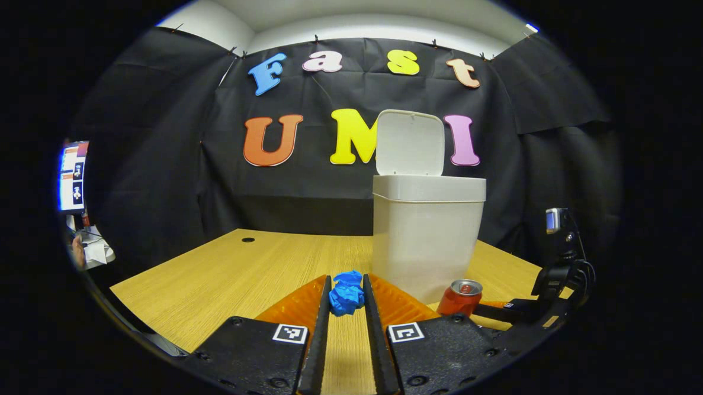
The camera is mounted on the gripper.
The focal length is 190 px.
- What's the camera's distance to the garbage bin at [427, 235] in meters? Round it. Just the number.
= 0.26
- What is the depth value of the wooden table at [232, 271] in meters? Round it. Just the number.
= 0.36
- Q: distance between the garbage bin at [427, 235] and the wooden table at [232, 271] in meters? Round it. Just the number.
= 0.44
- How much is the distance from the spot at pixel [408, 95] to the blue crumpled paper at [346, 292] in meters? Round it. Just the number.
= 0.98
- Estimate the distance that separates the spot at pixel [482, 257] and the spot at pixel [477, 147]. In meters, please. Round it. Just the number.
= 0.59
